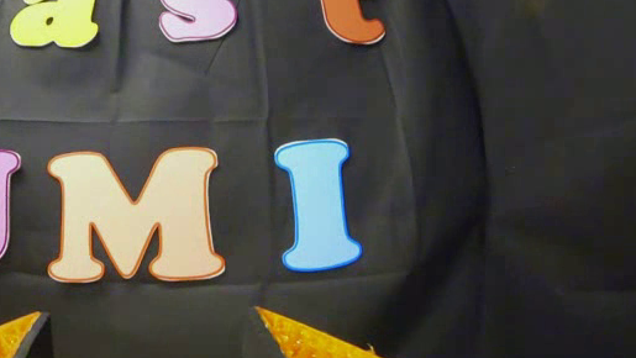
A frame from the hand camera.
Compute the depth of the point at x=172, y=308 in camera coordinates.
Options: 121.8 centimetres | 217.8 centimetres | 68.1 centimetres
68.1 centimetres
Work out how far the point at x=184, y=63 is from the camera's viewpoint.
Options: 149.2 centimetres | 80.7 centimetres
80.7 centimetres
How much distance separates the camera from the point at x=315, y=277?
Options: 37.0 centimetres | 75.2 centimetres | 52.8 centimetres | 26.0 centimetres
75.2 centimetres
